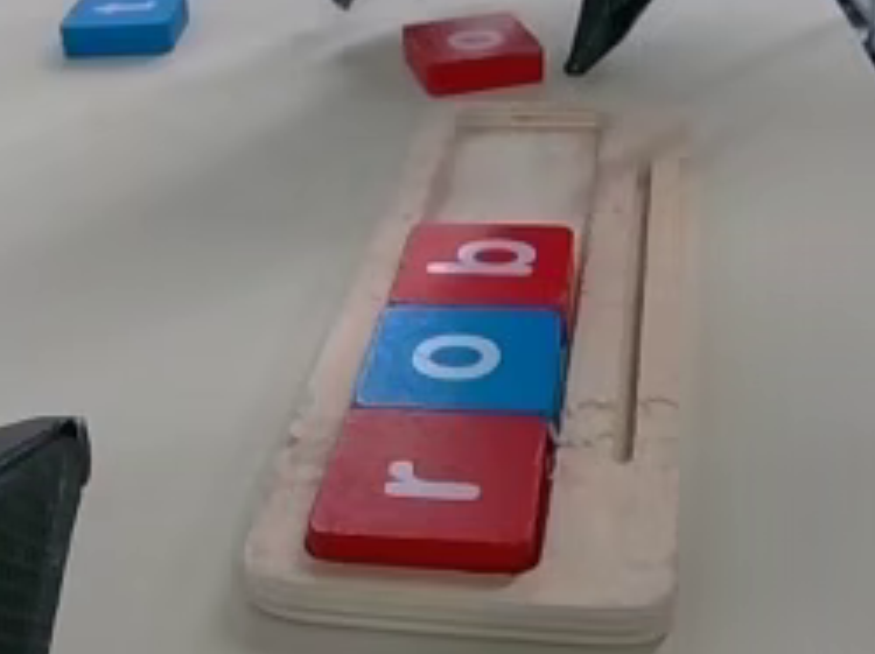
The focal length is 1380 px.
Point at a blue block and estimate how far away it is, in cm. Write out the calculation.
Pixel: (491, 361)
Opposite edges: (368, 353), (560, 364)
Span in the image = √((560 - 368)² + (364 - 353)²) = 192 px
Real span ≈ 3.1 cm
Depth = focal length · real span / span in the image = 1380 · 3.1 / 192 = 22.3 cm
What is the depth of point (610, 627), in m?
0.177
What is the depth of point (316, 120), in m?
0.326
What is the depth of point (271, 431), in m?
0.224
